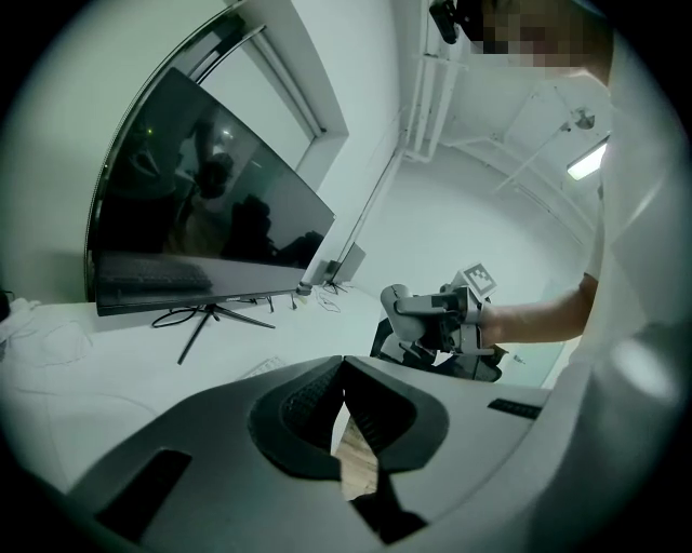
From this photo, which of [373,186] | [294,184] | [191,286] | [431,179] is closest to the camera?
[191,286]

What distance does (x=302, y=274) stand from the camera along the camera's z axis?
2.106 ft

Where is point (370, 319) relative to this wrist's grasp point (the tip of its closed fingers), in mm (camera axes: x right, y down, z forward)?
(196, 260, 1078)

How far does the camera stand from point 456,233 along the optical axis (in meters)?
1.81

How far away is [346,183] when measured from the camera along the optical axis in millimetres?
1081

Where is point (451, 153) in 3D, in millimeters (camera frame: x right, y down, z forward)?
(1557, -1776, 1763)

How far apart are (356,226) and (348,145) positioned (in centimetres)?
101.5

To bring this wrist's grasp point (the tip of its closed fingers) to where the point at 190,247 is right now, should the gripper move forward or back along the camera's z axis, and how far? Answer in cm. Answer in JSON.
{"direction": "forward", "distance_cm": 10.7}

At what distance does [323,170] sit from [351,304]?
988mm

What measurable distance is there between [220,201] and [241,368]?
0.35 meters

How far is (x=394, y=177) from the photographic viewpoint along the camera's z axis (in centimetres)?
189.9

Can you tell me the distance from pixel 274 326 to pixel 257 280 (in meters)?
0.19

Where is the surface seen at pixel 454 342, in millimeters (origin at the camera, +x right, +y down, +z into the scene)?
(191, 113, 238)

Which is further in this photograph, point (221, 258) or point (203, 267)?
point (221, 258)

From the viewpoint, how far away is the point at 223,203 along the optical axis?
0.23 m

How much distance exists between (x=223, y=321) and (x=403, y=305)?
1.609 ft

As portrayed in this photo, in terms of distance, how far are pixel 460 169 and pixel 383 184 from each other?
124.7 centimetres

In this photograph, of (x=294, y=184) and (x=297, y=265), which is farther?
(x=297, y=265)

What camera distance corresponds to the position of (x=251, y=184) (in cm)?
25.2

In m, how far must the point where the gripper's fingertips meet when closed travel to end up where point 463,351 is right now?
0.22

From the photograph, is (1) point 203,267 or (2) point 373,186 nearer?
(1) point 203,267

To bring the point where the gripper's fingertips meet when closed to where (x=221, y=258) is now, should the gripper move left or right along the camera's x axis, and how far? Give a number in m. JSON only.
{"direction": "left", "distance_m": 0.255}

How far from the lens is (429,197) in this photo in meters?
1.86

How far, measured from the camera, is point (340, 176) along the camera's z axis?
3.141 feet

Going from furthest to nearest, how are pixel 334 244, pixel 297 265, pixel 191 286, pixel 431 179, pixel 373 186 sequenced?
pixel 431 179, pixel 373 186, pixel 334 244, pixel 297 265, pixel 191 286

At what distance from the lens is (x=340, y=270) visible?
125.6 centimetres

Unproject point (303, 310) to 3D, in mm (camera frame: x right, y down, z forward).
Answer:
(-194, 164, 780)
